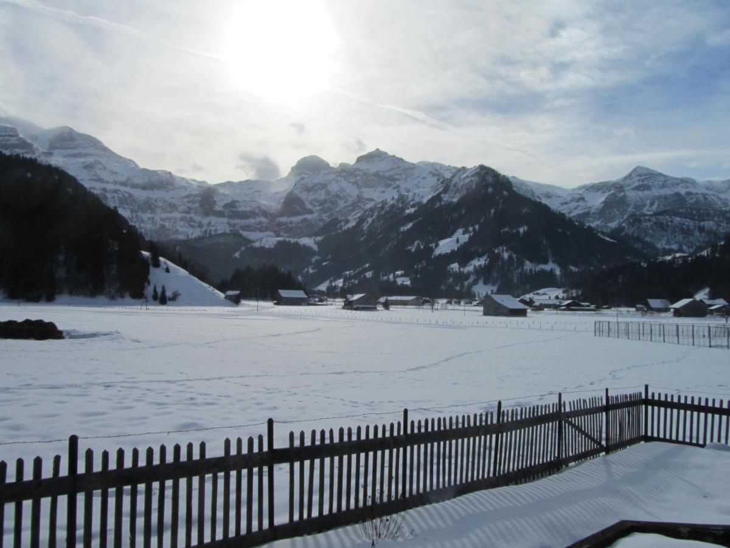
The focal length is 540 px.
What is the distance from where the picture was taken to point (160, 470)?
6340 millimetres

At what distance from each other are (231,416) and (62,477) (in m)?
8.82

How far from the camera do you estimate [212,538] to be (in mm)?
6750

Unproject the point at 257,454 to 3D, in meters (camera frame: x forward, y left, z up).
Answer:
(7.20, 1.44, -2.40)

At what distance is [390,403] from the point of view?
56.1 feet

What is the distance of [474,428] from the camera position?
9.62m

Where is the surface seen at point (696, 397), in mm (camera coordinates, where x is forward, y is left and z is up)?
(19266, -11804, -4403)

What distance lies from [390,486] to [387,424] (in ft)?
18.3

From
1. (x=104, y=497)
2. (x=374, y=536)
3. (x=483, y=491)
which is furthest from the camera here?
(x=483, y=491)

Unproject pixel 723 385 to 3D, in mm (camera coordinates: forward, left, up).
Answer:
(23781, -15745, -4901)

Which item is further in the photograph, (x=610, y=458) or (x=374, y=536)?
(x=610, y=458)

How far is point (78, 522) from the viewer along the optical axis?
770 centimetres

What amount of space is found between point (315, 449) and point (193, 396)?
34.8 feet

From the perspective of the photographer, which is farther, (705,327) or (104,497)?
(705,327)

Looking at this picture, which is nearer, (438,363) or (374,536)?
(374,536)

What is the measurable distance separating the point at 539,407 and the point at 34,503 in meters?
9.06

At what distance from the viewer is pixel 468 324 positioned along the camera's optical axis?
77.3m

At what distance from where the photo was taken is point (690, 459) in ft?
39.7

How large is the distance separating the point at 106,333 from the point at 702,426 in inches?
1420

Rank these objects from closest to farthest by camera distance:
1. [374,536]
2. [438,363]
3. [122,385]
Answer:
[374,536]
[122,385]
[438,363]

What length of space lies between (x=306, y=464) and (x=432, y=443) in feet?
15.6

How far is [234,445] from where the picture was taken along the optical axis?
12.2 m

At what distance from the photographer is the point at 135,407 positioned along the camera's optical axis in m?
15.1
